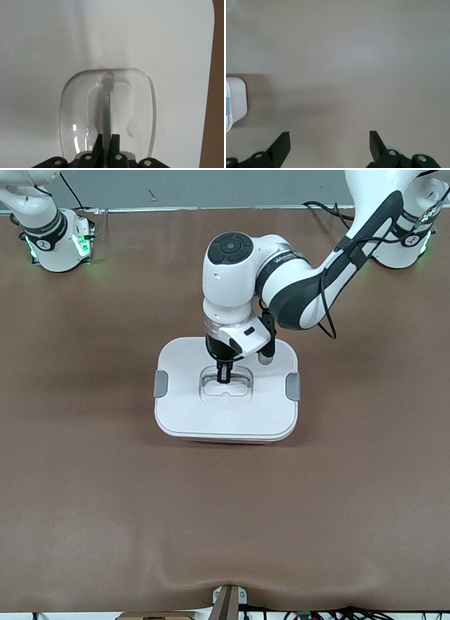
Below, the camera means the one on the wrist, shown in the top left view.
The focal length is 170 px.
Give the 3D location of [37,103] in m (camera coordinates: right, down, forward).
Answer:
(-0.078, 0.020, 0.183)

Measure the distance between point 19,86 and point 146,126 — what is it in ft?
0.496

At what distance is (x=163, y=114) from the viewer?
21.9cm

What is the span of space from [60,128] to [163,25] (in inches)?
6.32

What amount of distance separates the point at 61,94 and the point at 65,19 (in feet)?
0.252

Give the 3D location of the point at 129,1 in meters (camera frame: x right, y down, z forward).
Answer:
(0.018, -0.083, 0.175)

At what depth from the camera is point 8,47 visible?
0.163 metres

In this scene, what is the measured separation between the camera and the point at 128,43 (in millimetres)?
191

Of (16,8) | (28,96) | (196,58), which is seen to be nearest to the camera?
(16,8)

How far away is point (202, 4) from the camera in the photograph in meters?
0.183

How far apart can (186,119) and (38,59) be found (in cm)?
19.1

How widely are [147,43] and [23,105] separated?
5.76 inches

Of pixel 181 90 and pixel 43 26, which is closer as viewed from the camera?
pixel 43 26

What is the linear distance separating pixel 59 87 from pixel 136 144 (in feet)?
0.390

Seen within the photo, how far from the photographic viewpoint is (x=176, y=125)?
224 millimetres

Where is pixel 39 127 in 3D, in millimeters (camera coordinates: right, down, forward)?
(-78, 47, 189)

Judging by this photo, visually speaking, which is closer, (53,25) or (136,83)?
(53,25)

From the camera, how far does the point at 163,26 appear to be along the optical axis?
189mm

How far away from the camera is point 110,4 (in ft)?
0.568

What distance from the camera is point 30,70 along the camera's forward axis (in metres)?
0.173

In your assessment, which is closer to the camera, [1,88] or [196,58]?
[1,88]

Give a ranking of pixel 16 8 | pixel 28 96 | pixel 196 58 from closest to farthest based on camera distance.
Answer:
pixel 16 8 < pixel 28 96 < pixel 196 58

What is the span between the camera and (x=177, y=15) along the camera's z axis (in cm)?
18.6
